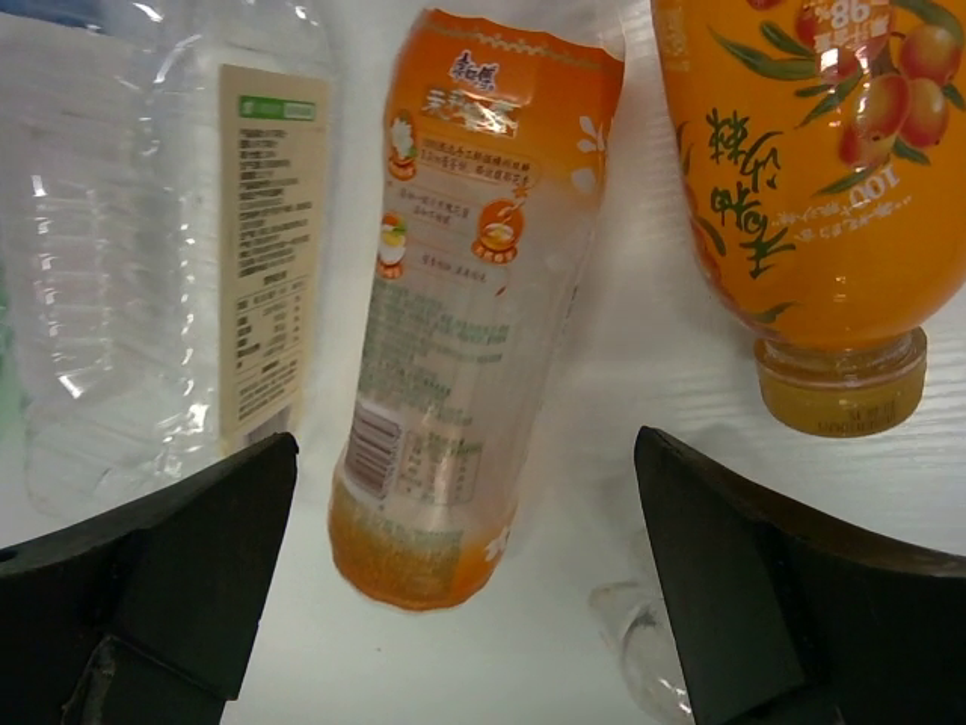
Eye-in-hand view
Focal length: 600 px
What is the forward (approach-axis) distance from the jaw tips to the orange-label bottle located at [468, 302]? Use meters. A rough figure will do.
Something like 0.03 meters.
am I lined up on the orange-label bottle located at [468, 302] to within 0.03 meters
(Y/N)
Y.
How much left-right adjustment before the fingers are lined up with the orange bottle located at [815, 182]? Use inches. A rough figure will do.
It's 3 inches to the right.
